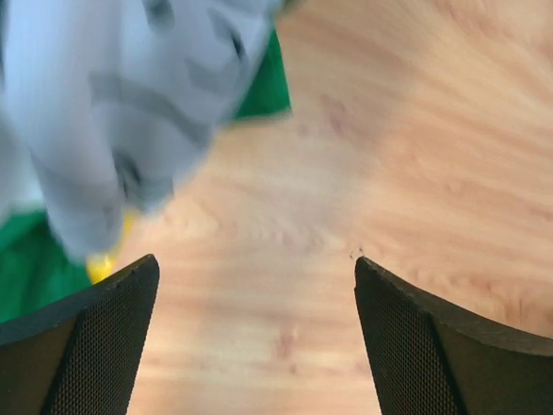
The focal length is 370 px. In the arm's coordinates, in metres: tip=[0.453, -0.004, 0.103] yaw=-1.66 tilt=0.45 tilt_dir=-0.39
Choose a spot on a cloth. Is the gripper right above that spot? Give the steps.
Cloth: at (9, 269)
Where the gripper would land: (236, 190)
Gap right in the image ≈ -0.104 m
Gap up in the image ≈ -0.005 m
Image right, in the arm's axes = (cos(yaw), sin(yaw)) = (cos(-1.66), sin(-1.66)) = (-0.089, -0.996)
Image up, in the arm's axes = (-sin(yaw), cos(yaw)) = (0.996, -0.089)
Move = gap right × image right + gap up × image up = -0.104 × (-0.089, -0.996) + (-0.005) × (0.996, -0.089) = (0.004, 0.104) m
New position = tip + move = (0.453, -0.004) + (0.004, 0.104) = (0.457, 0.100) m
Length of the move = √(0.004² + 0.104²) = 0.104 m
Lined up (within 0.02 m)? 0.104 ≥ 0.02, so no
